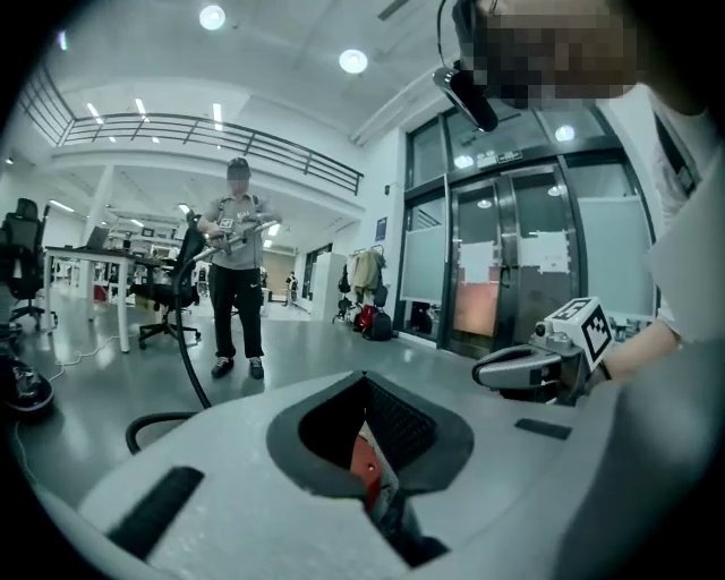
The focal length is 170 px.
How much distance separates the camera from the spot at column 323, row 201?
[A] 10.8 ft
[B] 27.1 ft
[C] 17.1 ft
A
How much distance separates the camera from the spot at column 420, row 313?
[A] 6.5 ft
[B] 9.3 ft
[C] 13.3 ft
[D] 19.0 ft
B
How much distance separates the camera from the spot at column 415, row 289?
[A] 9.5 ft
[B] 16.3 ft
A
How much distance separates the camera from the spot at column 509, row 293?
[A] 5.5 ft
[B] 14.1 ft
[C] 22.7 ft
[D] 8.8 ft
A
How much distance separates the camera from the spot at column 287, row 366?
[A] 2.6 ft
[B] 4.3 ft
B
